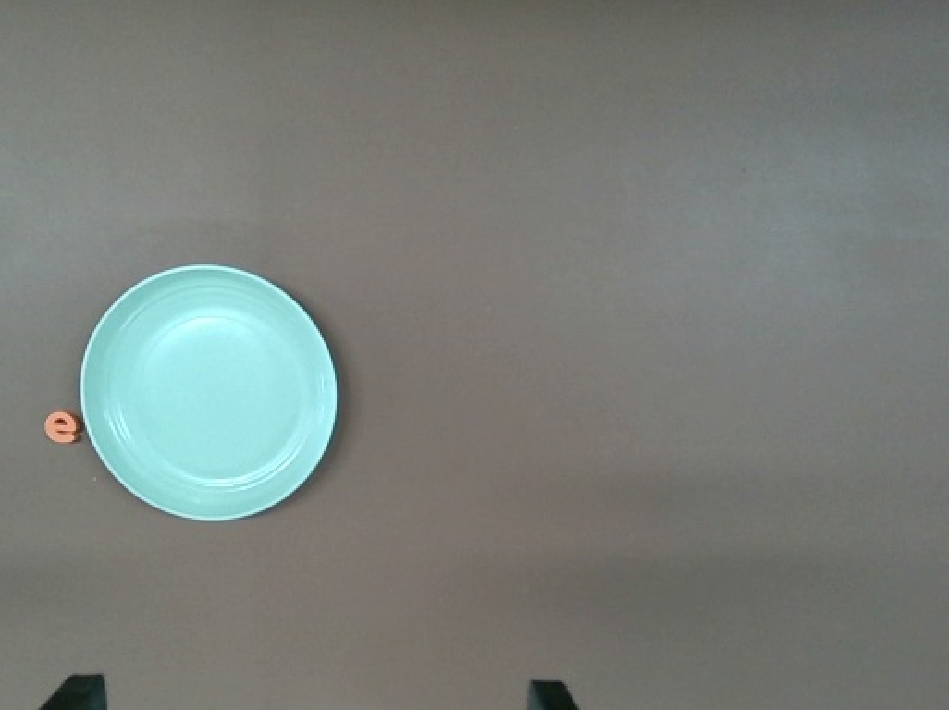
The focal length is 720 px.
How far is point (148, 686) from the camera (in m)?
0.623
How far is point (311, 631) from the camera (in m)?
0.614
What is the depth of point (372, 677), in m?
0.621
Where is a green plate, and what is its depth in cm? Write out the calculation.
Location: (208, 392)
Edges: (80, 392), (337, 392)
Span in pixels = 337 − 80 = 257 px
Physical span ≈ 20.0 cm
Depth = focal length × physical span ÷ span in pixels = 720 × 20.0 ÷ 257 = 56.0 cm
